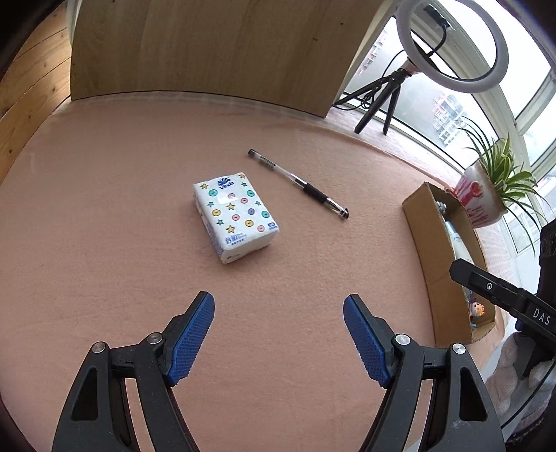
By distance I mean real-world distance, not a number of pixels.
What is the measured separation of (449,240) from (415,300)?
0.312 ft

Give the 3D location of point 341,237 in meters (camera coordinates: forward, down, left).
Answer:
(0.240, 0.000, -0.072)

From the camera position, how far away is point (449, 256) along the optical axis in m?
0.220

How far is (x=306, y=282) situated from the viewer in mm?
199

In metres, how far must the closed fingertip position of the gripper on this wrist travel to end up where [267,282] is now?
0.057

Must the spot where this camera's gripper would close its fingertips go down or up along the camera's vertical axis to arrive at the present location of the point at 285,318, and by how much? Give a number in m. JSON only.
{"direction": "down", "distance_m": 0.036}

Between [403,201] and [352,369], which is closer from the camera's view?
[352,369]

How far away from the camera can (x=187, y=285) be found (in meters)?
0.161

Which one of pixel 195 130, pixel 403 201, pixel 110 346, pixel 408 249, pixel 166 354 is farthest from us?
pixel 403 201

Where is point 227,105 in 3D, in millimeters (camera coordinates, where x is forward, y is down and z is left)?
(297, -217, 86)

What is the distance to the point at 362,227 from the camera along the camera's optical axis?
0.261 metres

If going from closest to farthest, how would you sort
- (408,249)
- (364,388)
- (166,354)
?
(166,354) < (364,388) < (408,249)

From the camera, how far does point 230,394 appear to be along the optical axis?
131mm

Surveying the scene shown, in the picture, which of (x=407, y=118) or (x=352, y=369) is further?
(x=407, y=118)

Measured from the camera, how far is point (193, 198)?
0.655 ft

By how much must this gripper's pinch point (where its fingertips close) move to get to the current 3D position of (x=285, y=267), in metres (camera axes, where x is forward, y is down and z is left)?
(0.068, -0.006, -0.006)

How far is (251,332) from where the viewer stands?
0.530 feet

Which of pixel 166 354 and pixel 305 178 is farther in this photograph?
pixel 305 178

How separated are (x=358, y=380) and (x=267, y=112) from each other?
1.305ft

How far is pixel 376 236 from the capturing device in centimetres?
26.3

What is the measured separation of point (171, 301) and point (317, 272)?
138 millimetres

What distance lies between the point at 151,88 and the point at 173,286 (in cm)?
35.3

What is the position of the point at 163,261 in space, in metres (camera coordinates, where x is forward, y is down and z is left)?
(0.163, 0.021, 0.099)

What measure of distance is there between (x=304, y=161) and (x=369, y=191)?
112 millimetres

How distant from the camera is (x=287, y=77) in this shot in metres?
0.303

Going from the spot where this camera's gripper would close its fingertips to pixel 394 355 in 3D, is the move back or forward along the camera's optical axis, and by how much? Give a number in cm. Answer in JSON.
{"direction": "back", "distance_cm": 6.6}

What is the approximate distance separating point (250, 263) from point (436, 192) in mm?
336
